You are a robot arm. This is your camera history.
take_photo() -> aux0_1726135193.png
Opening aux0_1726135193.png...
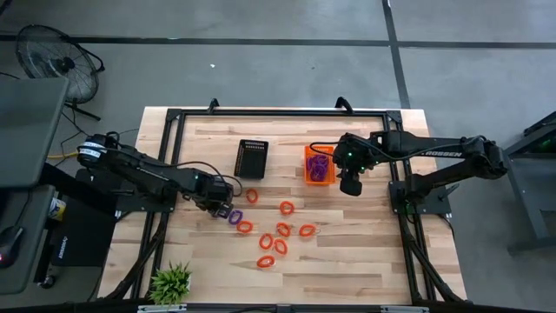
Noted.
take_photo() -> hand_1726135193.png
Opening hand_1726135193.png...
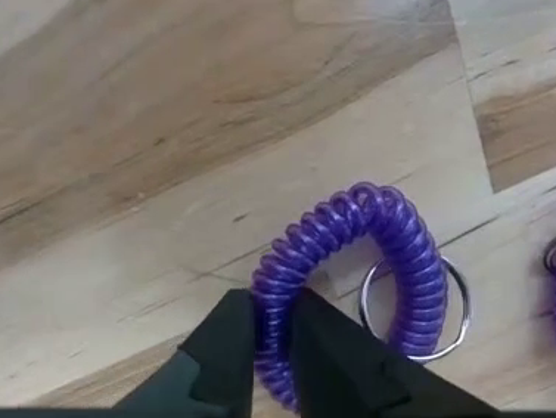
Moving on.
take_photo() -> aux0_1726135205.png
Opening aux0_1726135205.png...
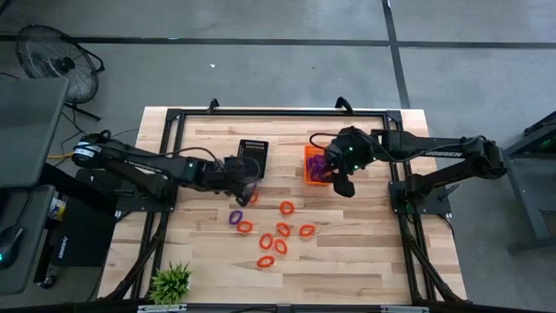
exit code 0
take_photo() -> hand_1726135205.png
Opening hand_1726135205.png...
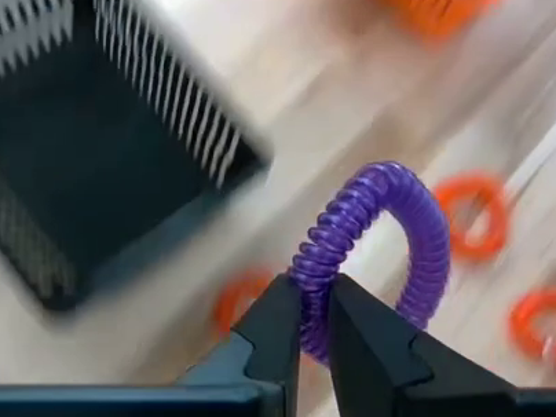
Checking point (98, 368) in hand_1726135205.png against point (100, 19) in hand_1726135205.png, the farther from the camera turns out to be point (100, 19) in hand_1726135205.png.
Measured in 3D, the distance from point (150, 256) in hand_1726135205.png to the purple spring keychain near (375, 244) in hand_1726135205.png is 0.13 metres.
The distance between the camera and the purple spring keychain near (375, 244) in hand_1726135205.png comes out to 0.26 metres.
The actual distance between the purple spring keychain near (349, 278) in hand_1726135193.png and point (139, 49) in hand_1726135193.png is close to 0.06 metres.
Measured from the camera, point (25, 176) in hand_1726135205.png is 0.23 metres away.
